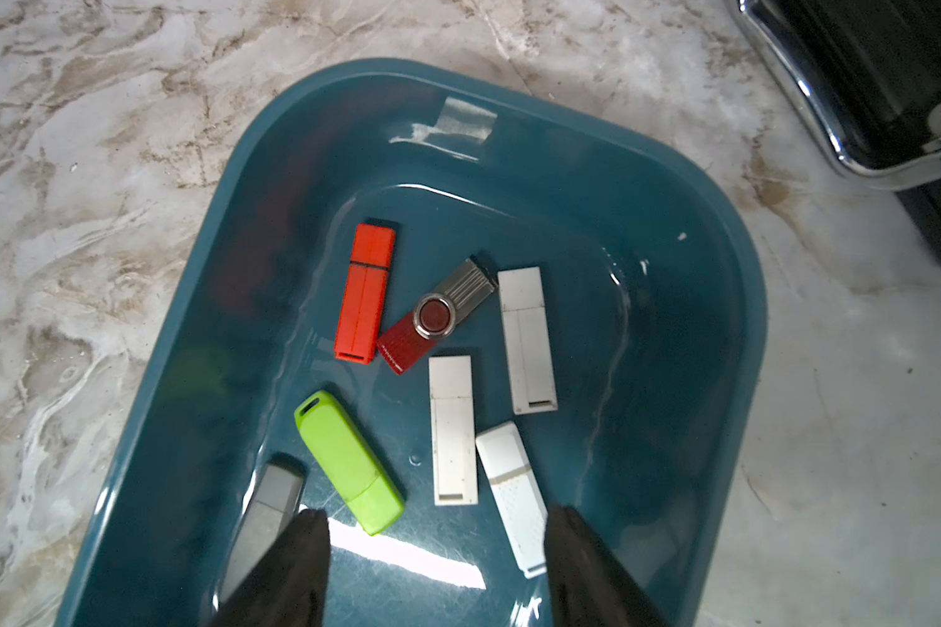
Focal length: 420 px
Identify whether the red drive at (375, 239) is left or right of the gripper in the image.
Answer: Left.
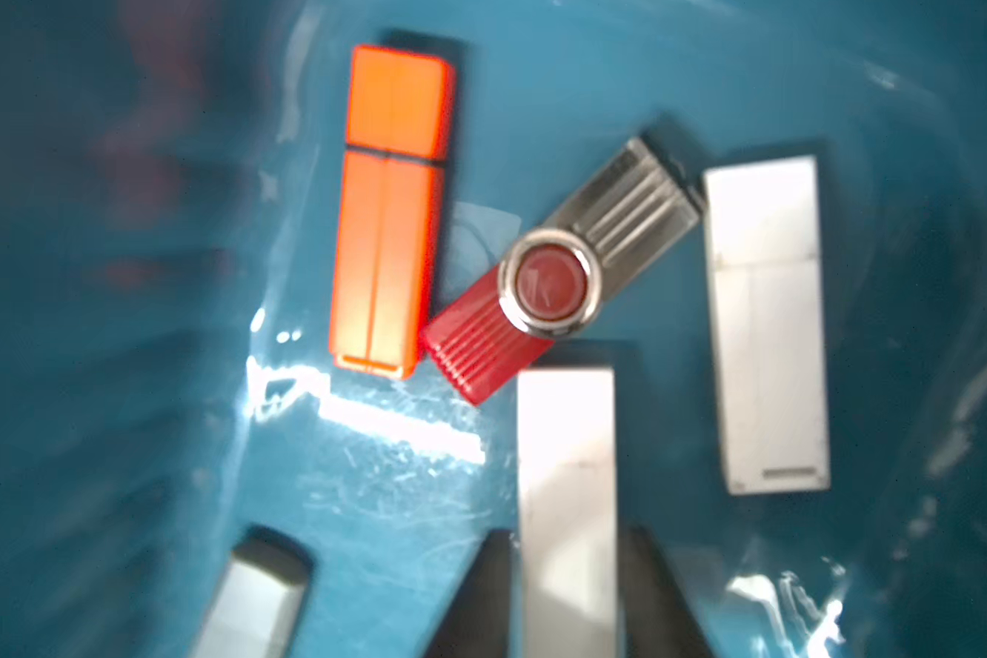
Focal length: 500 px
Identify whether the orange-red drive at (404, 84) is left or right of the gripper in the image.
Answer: Left.
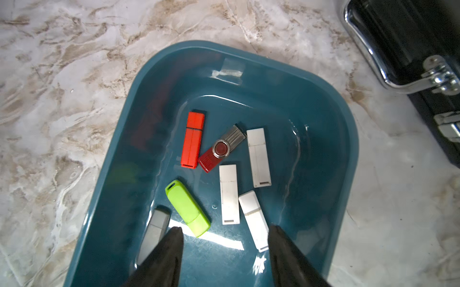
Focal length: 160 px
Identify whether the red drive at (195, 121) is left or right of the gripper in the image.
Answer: Left.
